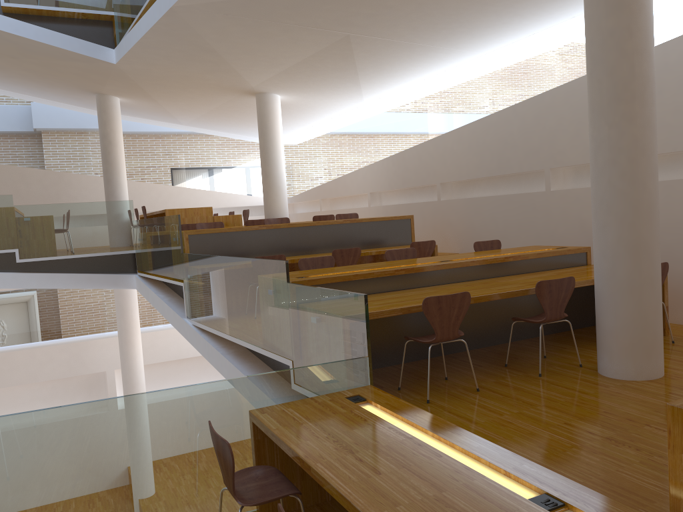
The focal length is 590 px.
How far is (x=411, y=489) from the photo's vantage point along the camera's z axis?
2.18 m

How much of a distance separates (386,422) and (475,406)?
1.05 m

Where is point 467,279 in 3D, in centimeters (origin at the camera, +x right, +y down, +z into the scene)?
(111, 20, 522)

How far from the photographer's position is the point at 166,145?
45.3 ft

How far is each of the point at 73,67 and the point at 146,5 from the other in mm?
2992

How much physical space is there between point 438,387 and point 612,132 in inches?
82.6

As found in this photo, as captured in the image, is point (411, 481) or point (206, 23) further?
point (206, 23)

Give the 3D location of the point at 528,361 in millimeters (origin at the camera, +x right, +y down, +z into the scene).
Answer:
(1490, 837, 4712)

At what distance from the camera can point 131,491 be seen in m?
3.08

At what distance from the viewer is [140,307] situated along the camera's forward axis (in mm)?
13666

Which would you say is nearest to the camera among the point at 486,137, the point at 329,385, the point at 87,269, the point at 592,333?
the point at 329,385

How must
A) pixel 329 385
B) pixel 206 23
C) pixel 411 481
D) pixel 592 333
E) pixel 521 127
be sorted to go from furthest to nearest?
pixel 521 127 → pixel 206 23 → pixel 592 333 → pixel 329 385 → pixel 411 481

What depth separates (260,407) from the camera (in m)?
3.32

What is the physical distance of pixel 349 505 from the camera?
83.6 inches

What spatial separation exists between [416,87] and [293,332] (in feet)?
20.3

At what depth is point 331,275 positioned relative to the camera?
4763 mm

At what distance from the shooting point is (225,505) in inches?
129

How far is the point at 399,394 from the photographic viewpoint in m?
4.07

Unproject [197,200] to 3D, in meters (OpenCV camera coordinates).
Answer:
(-3.40, -1.31, 13.92)

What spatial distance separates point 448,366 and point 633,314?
55.7 inches

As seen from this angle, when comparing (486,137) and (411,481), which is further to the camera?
(486,137)

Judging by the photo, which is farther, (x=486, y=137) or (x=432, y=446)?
(x=486, y=137)

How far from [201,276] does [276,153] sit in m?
4.48
